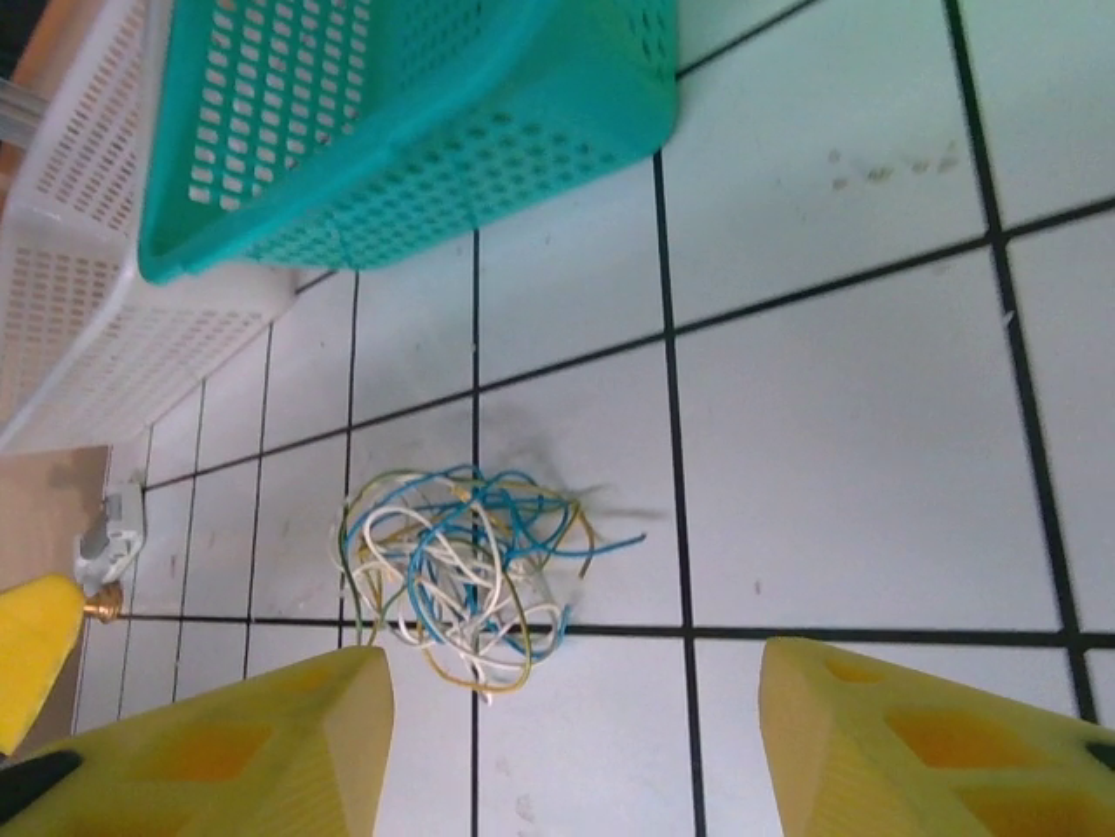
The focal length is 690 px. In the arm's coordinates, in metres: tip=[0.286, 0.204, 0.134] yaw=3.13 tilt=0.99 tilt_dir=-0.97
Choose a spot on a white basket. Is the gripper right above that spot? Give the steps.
White basket: at (101, 349)
Where the gripper would land: (878, 649)
Gap right in the image ≈ -0.352 m
Gap up in the image ≈ 0.158 m
Image right, in the arm's axes = (cos(yaw), sin(yaw)) = (cos(3.13), sin(3.13)) = (-1.000, 0.012)
Image up, in the arm's axes = (-sin(yaw), cos(yaw)) = (-0.012, -1.000)
Move = gap right × image right + gap up × image up = -0.352 × (-1.000, 0.012) + 0.158 × (-0.012, -1.000) = (0.350, -0.162) m
New position = tip + move = (0.286, 0.204) + (0.350, -0.162) = (0.636, 0.042) m
Distance to move = √(0.350² + (-0.162)²) = 0.386 m
Lined up (within 0.02 m)? 0.386 ≥ 0.02, so no
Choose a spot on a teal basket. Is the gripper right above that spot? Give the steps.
Teal basket: at (345, 82)
Where the gripper would land: (878, 649)
Gap right in the image ≈ -0.225 m
Gap up in the image ≈ 0.297 m
Image right, in the arm's axes = (cos(yaw), sin(yaw)) = (cos(3.13), sin(3.13)) = (-1.000, 0.012)
Image up, in the arm's axes = (-sin(yaw), cos(yaw)) = (-0.012, -1.000)
Move = gap right × image right + gap up × image up = -0.225 × (-1.000, 0.012) + 0.297 × (-0.012, -1.000) = (0.221, -0.300) m
New position = tip + move = (0.286, 0.204) + (0.221, -0.300) = (0.507, -0.096) m
Distance to move = √(0.221² + (-0.300)²) = 0.373 m
Lined up (within 0.02 m)? 0.373 ≥ 0.02, so no
